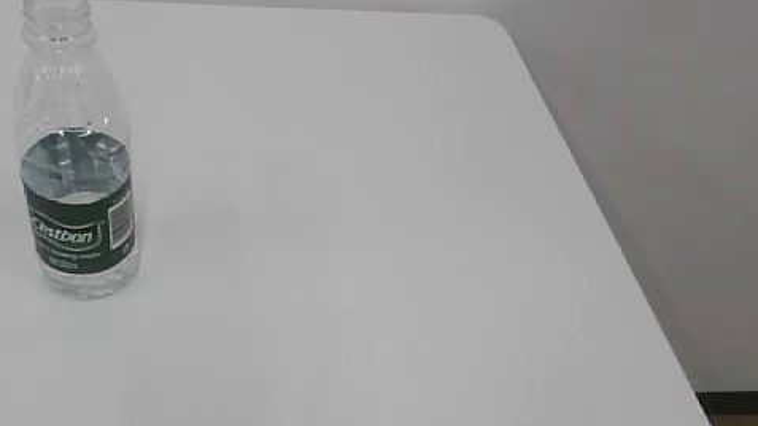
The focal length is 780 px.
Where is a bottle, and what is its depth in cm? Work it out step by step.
Position in the image: (73, 132)
Edge pixels: (18, 145), (129, 137)
Size in pixels = √((129 - 18)² + (145 - 137)²) = 111 px
True size ≈ 5.4 cm
Distance = focal length · true size / size in pixels = 780 · 5.4 / 111 = 37.9 cm
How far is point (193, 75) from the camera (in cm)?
60.7
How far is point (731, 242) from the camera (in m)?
0.980
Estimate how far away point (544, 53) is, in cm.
76.4
